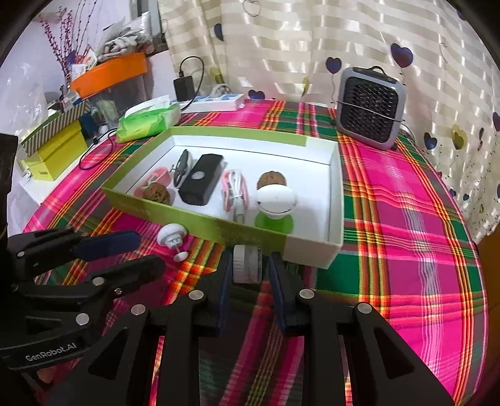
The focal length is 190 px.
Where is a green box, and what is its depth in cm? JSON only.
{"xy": [312, 141], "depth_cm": 21.3}
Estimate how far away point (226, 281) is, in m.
0.090
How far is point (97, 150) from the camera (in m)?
0.340
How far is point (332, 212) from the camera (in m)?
0.166
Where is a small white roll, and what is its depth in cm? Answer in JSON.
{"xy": [247, 264], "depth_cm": 11.7}
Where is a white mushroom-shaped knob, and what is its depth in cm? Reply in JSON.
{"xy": [172, 236], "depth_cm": 14.3}
